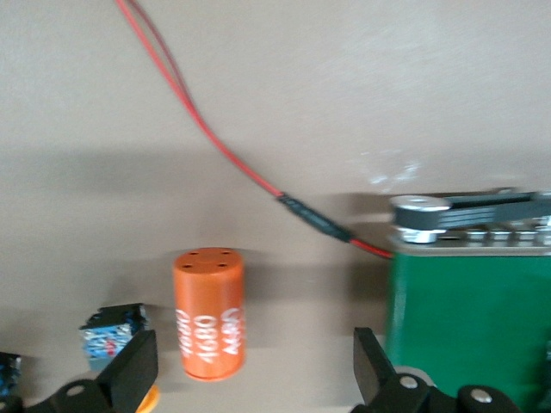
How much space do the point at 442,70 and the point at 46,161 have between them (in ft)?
0.884

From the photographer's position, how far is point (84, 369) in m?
0.267

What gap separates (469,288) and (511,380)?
71 mm

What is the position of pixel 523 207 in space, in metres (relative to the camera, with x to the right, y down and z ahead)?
(0.143, -0.001, 0.193)

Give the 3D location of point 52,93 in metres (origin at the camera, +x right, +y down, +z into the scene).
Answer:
(-0.144, -0.074, 0.210)

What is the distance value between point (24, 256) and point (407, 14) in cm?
30.9

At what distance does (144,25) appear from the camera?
202 mm

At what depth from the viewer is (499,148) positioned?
0.231 m

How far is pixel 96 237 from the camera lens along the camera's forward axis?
23.7cm

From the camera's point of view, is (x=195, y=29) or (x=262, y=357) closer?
(x=195, y=29)

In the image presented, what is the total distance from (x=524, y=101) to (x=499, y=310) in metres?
0.141

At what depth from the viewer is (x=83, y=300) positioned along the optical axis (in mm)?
251

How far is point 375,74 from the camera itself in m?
0.215

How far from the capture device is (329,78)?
0.705ft

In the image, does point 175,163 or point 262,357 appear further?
point 262,357

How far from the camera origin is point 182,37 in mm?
205

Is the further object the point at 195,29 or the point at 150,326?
the point at 150,326
